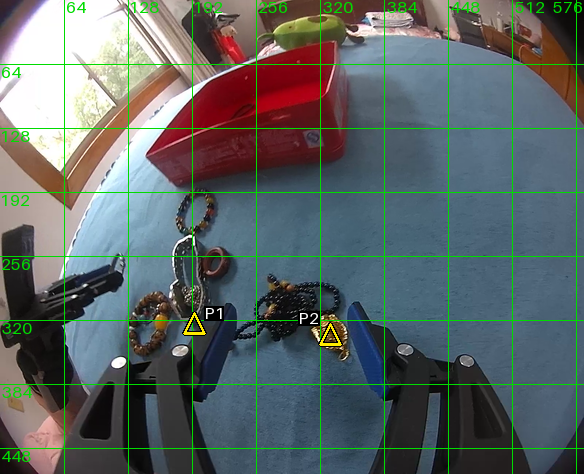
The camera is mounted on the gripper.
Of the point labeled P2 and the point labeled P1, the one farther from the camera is the point labeled P1.
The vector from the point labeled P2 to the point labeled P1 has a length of 12.0 centimeters.
